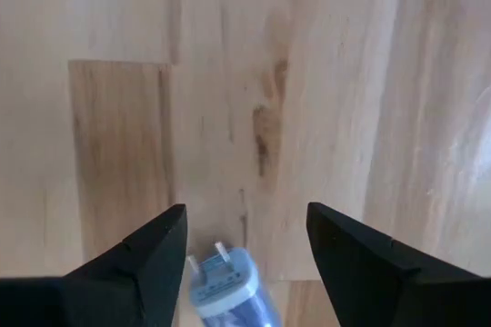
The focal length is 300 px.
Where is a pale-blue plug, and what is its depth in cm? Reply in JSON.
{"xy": [228, 290], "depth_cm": 11.3}
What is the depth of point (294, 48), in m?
0.119
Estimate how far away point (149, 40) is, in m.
0.114
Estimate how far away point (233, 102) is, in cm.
12.2
